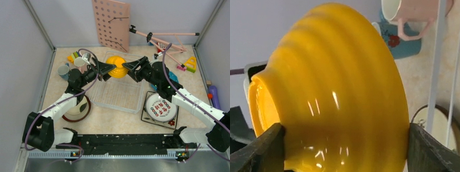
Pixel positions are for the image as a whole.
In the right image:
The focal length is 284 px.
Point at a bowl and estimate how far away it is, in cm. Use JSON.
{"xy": [334, 82], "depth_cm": 13.1}
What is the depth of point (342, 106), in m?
0.13
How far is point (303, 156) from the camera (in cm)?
14.0
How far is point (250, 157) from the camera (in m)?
0.10
